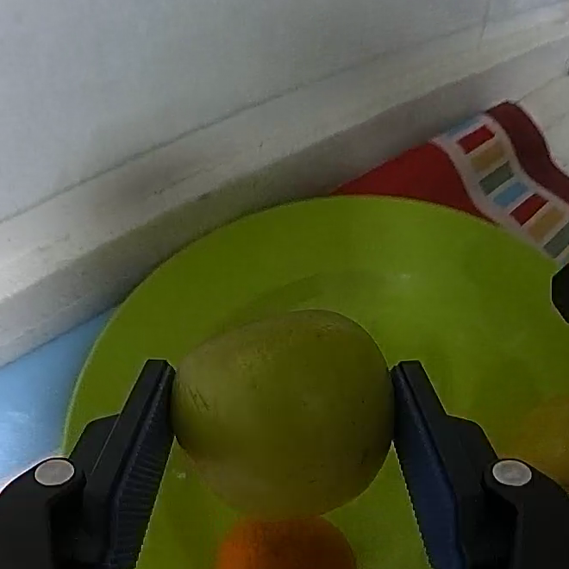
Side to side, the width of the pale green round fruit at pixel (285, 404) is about 1.7 inches.
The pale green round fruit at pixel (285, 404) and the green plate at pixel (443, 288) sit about 5.5 inches from each other.
